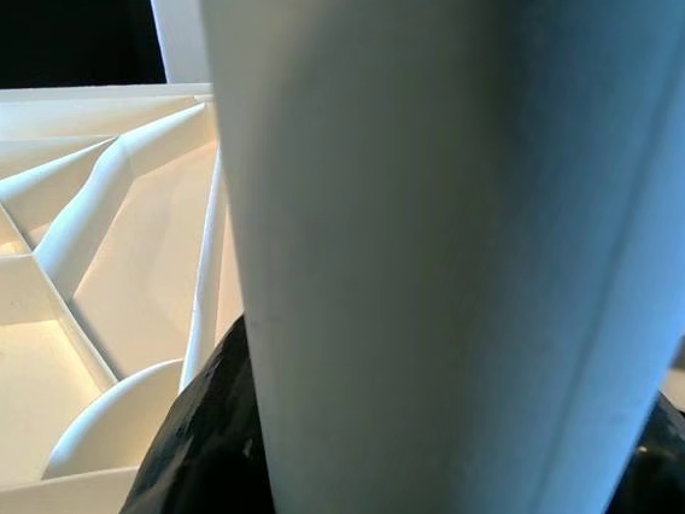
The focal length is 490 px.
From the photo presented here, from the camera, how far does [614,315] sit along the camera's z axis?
50 millimetres

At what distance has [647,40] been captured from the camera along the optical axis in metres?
0.039

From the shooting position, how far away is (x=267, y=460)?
61 millimetres

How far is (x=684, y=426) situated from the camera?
0.062m

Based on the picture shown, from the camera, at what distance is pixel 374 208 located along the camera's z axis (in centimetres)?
4.8

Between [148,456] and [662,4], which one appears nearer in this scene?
[662,4]

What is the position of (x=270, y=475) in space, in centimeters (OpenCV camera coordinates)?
(-0.9, 2.8, 6.1)

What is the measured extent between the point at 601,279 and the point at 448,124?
22mm

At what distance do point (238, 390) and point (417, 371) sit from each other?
2.5 centimetres

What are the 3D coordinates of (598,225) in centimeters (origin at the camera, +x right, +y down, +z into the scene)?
(2.4, -0.3, 4.5)

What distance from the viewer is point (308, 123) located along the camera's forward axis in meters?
0.048

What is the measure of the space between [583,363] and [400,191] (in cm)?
2.8

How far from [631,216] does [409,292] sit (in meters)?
0.022

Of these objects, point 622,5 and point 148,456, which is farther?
point 148,456

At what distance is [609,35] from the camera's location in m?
0.039

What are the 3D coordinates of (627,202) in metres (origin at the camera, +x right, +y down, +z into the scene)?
(0.027, -0.005, 0.044)

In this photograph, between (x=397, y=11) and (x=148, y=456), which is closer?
(x=397, y=11)

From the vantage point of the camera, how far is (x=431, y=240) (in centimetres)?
4.7

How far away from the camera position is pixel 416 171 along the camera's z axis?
0.147 ft
